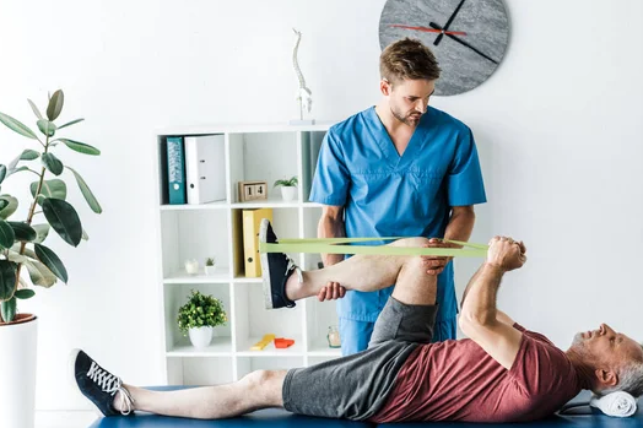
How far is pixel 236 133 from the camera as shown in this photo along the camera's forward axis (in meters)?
3.63

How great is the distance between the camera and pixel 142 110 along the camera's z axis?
12.5 ft

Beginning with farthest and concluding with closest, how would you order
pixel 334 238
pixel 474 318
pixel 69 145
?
pixel 69 145
pixel 334 238
pixel 474 318

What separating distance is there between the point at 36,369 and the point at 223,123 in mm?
1234

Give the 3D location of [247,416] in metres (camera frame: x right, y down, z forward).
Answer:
(-0.20, 0.54, 2.47)

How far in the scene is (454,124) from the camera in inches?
113

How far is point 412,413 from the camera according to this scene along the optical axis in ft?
7.78

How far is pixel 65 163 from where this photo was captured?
12.6 feet

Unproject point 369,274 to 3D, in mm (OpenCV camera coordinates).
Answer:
(137, 169, 2600)

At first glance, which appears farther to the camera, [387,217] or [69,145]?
[69,145]

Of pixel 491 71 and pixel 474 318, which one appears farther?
pixel 491 71

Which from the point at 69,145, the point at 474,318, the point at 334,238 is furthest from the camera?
the point at 69,145

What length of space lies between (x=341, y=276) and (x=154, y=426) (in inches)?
25.8

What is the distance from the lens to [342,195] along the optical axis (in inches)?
114

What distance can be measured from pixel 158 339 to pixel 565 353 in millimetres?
1978

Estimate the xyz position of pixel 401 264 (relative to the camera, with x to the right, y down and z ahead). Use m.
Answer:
(0.23, 0.14, 2.58)

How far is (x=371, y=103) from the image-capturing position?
368 cm

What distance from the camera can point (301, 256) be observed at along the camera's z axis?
3.61 meters

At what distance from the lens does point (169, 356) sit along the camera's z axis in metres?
3.69

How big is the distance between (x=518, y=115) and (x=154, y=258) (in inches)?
63.2

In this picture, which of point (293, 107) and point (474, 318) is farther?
point (293, 107)

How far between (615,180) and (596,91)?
1.18ft

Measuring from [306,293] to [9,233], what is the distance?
1.24 metres
